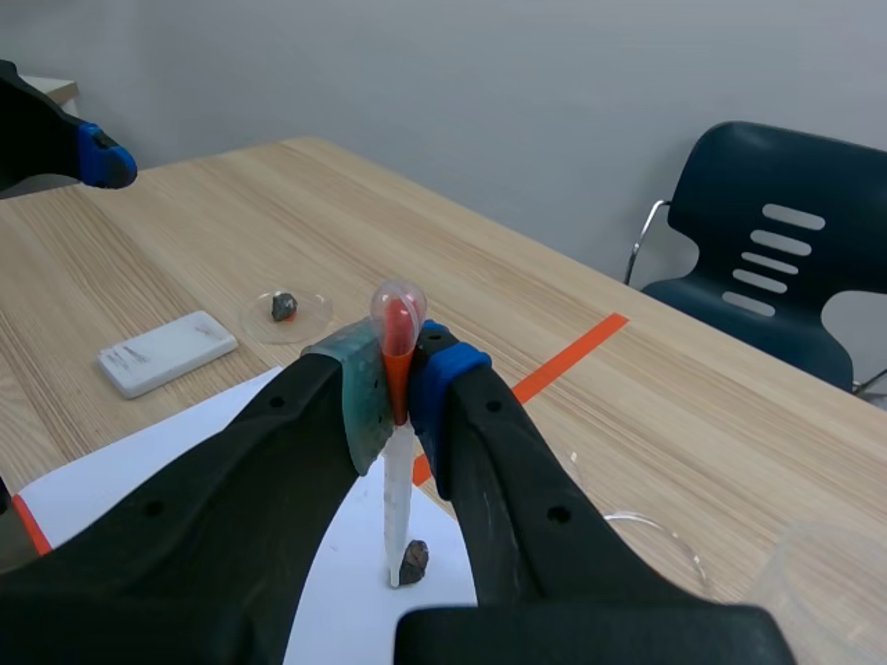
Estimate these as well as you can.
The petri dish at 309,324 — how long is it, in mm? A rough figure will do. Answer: 90
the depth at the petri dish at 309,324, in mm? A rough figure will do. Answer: 546
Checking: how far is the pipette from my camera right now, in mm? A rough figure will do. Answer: 98
